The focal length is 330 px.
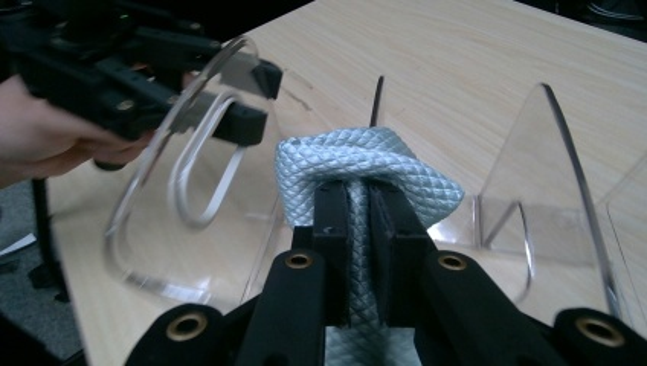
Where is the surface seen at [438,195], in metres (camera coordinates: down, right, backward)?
(0.004, 0.033, -0.096)

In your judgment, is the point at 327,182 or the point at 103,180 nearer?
the point at 327,182

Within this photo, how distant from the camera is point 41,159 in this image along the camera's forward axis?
0.203 metres

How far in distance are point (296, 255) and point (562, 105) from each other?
364mm

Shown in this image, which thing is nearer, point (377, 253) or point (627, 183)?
point (377, 253)

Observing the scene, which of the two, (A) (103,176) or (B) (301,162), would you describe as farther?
(A) (103,176)

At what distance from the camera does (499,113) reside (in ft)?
1.074

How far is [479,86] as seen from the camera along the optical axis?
35.5cm

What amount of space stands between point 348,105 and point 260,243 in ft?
0.582

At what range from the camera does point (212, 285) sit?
9.82 inches

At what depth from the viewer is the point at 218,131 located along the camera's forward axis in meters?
0.187

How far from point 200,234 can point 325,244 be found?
23.3cm

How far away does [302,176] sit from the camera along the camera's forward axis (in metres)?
0.093

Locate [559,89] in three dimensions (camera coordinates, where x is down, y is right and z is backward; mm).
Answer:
(-97, 244, -340)

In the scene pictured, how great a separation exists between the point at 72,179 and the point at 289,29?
0.326 m

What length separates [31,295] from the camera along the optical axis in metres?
0.965

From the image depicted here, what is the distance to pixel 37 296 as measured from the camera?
961 millimetres

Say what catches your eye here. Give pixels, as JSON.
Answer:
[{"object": "clear acrylic rack", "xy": [551, 189]}]
